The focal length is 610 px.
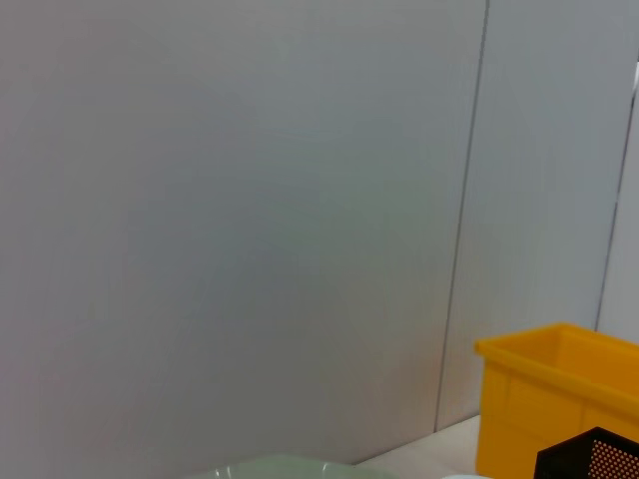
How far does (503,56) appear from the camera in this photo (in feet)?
1.861

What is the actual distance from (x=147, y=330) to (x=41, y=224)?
88mm

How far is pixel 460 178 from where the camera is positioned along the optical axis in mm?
553

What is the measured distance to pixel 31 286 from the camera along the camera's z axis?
1.000 ft

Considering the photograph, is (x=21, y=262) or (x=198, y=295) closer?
(x=21, y=262)

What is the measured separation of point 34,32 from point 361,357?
0.335 m

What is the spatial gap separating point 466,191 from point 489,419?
0.666 feet

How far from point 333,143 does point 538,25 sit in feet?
1.011

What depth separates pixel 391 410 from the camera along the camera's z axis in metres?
0.545

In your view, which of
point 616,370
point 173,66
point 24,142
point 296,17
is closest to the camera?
point 24,142

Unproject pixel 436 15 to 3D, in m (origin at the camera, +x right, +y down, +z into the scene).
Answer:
(0.098, -0.179, 0.483)

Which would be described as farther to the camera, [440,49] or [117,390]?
[440,49]

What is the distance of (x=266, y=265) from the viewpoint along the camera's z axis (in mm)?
407

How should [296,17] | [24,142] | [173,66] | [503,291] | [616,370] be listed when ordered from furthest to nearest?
[503,291] → [616,370] → [296,17] → [173,66] → [24,142]

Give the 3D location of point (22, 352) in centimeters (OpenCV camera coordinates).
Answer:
(-14.6, 5.6, 30.8)

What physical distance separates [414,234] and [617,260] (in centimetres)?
49.1

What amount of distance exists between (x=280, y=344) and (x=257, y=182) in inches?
4.71

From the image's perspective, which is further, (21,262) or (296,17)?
(296,17)

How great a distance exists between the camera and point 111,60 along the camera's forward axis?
0.310 m

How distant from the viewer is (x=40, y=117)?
0.958ft

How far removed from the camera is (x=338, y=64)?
41.8 cm

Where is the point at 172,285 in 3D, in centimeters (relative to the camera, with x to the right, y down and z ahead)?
(-8.3, 2.6, 35.9)

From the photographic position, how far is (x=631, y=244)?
33.67 inches
